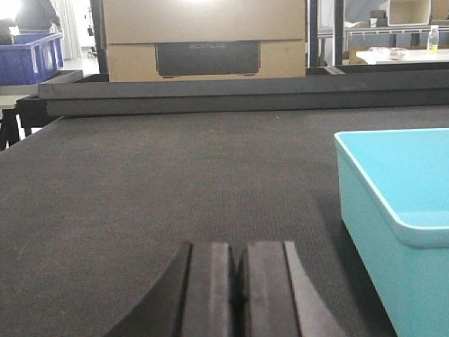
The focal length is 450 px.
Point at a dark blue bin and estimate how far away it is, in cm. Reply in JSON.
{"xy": [13, 58], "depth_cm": 158.4}
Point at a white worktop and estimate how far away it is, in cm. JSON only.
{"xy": [437, 55], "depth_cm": 239.3}
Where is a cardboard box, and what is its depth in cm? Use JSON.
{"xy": [204, 31], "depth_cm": 102.6}
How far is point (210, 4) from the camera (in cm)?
101.2
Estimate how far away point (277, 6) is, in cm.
101.4
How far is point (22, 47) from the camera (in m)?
1.583
